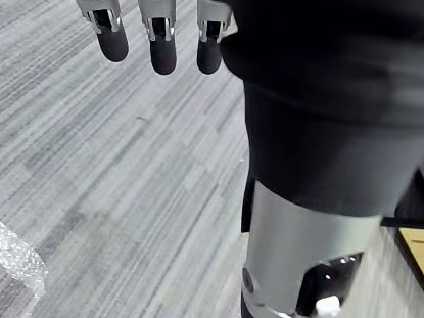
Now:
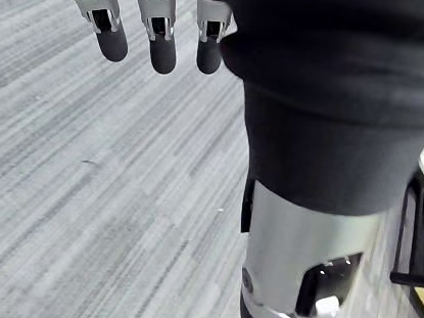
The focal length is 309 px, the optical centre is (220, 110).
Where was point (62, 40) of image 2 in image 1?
hidden
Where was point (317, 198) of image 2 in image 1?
on the gripper
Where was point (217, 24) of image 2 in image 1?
on the gripper
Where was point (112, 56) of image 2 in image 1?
on the gripper
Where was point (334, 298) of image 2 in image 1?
on the gripper
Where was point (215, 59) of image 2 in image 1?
on the gripper
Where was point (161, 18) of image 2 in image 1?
on the gripper
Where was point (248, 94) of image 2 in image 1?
on the gripper
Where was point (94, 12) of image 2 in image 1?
on the gripper
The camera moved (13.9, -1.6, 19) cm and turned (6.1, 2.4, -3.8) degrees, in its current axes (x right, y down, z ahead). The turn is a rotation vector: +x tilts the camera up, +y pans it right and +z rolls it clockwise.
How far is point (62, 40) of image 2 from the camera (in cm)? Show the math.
Same point in image 1: hidden, so can't triangulate
Estimated depth ~ 62.7 cm
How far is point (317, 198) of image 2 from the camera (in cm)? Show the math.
Same point in image 1: it moves with the camera, so can't triangulate
Estimated depth ~ 6.6 cm
